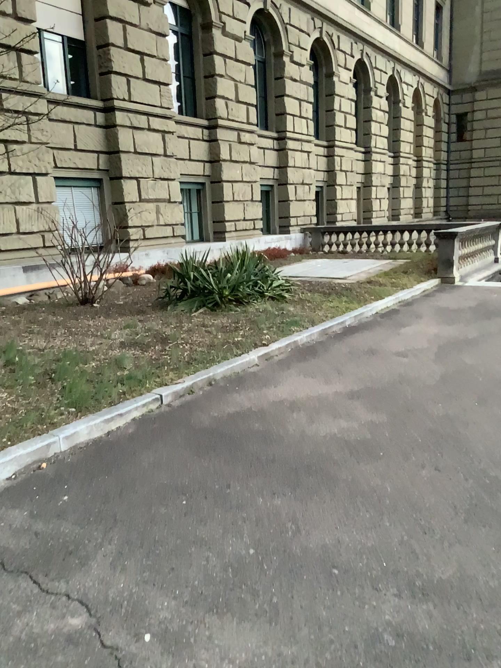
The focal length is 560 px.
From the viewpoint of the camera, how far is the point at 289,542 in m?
2.63

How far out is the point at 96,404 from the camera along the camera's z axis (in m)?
4.29

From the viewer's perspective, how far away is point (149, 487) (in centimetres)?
315

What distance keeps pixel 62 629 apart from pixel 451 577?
1598mm

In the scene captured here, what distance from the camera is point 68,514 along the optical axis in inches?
114

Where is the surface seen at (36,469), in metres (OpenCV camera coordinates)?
(-1.31, 0.88, 3.41)

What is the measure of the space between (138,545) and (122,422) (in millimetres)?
1567

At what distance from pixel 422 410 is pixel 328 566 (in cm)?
209

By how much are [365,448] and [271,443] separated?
0.62m

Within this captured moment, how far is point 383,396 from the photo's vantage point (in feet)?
14.9

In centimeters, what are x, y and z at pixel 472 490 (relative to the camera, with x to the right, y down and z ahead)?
(124, 91, 308)

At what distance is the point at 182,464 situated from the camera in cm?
344

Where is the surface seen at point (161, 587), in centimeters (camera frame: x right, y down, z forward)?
(-37, 109, 233)

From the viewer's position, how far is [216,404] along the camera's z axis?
4.46m

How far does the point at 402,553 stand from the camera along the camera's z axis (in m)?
2.54

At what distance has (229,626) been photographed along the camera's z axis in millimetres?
2109

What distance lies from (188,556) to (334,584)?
67 cm
